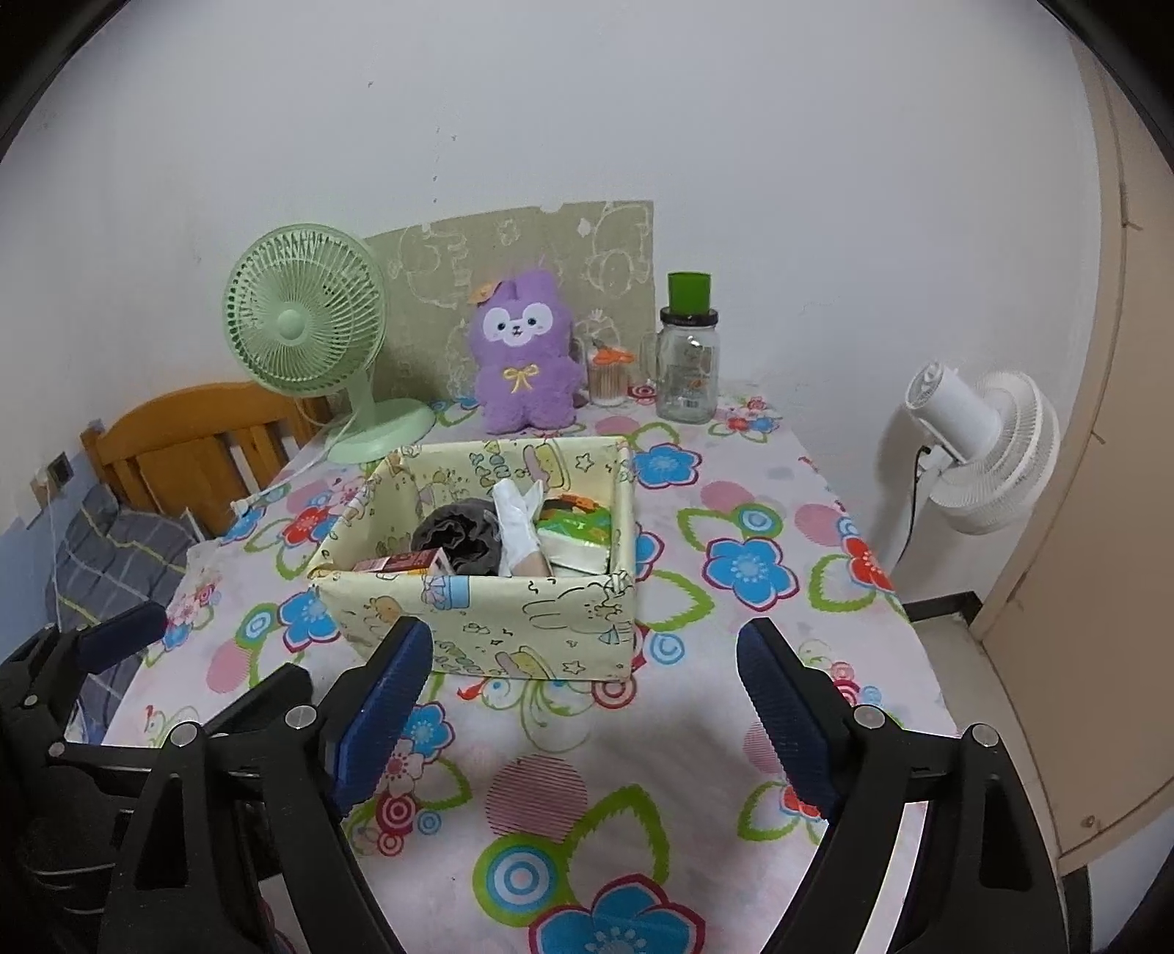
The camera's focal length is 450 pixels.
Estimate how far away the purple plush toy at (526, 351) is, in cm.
57.9
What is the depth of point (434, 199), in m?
0.51
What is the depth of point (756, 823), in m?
0.19
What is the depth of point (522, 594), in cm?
22.3
